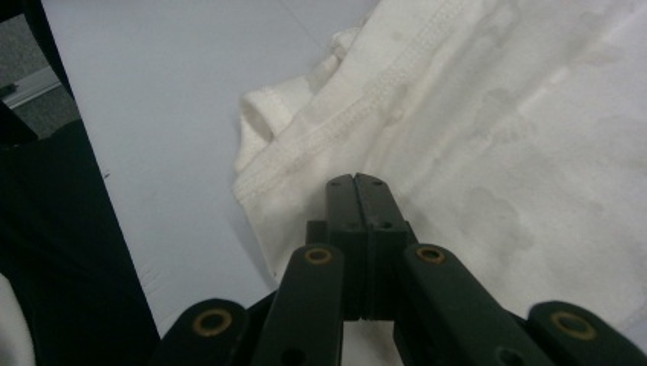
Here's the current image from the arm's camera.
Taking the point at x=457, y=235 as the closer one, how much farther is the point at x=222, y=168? Roughly 28mm
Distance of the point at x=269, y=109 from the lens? Roughly 116mm
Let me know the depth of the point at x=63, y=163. Roughly 246mm
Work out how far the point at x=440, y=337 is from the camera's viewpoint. Roughly 54mm
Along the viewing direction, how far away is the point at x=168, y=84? Roughly 156mm
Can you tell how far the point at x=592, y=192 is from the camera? Roughly 117mm
